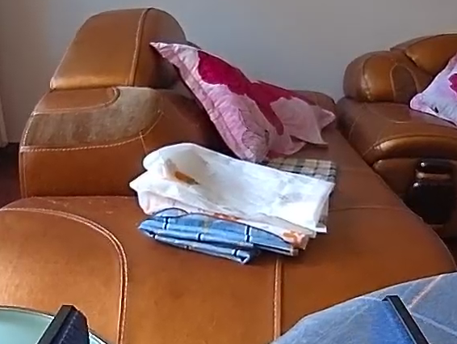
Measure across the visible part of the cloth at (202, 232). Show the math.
Real size: about 28.8 cm
Edge pixels: (144, 219), (293, 254)
Size in pixels = sqrt((293 - 144)^2 + (254 - 219)^2) = 153 px
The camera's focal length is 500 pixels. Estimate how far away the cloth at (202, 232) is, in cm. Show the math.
Distance = focal length * real size / size in pixels = 500 * 28.8 / 153 = 94.1 cm
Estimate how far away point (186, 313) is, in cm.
79.5
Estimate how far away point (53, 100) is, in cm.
128.2
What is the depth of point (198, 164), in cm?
112.0
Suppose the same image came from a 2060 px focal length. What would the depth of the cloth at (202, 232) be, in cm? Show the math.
Distance = focal length * real size / size in pixels = 2060 * 28.8 / 153 = 387.8 cm
